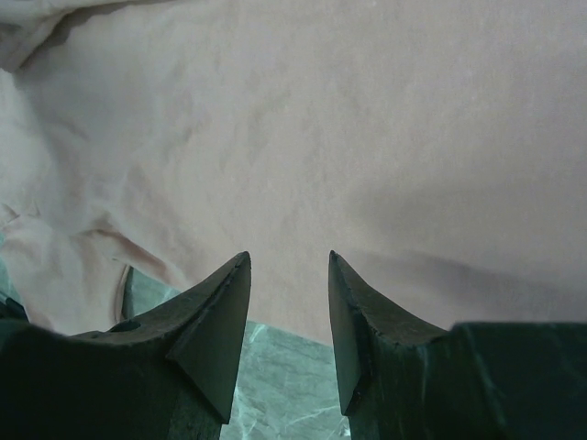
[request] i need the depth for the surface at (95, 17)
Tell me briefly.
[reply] Somewhere near 0.263 m.
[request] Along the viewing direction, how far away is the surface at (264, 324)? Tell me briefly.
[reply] Looks like 0.239 m.
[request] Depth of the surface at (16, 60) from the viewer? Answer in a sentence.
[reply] I'd estimate 0.303 m.
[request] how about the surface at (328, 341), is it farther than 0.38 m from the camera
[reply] no
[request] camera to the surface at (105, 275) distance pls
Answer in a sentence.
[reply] That's 0.322 m.
